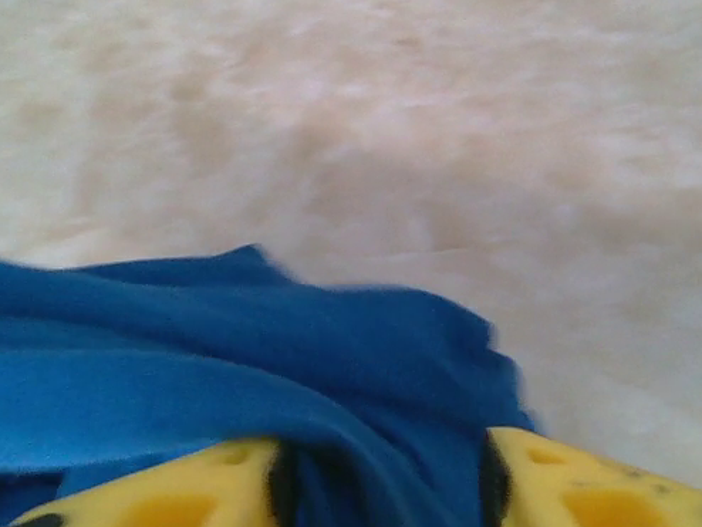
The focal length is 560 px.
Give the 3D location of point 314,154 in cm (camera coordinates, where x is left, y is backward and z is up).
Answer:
(2.5, -38.6, 7.6)

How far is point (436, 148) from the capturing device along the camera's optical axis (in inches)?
14.12

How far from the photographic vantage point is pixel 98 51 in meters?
0.512

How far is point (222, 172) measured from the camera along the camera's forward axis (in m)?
0.403

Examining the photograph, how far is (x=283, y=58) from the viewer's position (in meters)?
0.438

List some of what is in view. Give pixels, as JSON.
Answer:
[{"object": "t-shirt", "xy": [216, 365]}]

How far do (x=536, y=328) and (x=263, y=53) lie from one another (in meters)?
0.308

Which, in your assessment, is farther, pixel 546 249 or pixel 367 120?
pixel 367 120

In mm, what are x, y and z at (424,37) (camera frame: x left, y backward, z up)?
(-54, -406, 168)

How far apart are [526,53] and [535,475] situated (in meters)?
0.360

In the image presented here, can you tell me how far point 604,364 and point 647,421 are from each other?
1.25 inches

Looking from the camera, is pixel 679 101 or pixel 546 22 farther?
pixel 546 22

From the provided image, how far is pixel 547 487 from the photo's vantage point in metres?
0.069

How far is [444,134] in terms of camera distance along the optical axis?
0.362 meters

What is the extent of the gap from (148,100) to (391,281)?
273 millimetres

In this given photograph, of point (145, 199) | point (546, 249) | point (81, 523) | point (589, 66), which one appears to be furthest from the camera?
point (145, 199)

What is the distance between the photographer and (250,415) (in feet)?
0.301

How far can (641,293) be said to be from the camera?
0.924ft
